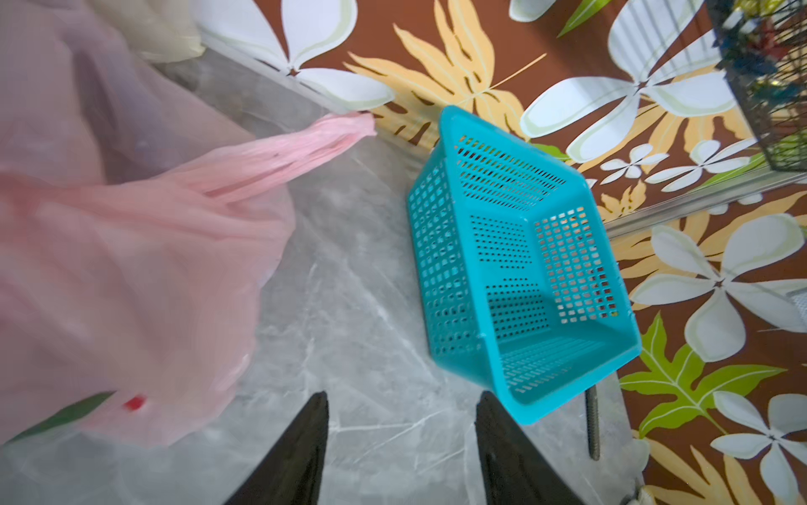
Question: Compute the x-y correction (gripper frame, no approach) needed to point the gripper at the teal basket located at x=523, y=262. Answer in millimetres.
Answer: In the tool frame, pointing the fingers straight at the teal basket located at x=523, y=262 calls for a shift of 204 millimetres right and 142 millimetres down.

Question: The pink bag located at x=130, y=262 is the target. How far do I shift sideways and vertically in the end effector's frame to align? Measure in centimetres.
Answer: To center the pink bag located at x=130, y=262 on the tool axis, the gripper moves 9.8 centimetres left and 3.8 centimetres up.

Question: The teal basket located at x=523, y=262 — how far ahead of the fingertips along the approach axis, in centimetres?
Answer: In the gripper's forward direction, the gap from the tips to the teal basket located at x=523, y=262 measures 34.8 centimetres.

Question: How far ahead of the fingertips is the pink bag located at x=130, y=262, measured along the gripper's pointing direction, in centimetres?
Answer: Along where the gripper points, the separation between its tips and the pink bag located at x=130, y=262 is 2.7 centimetres.

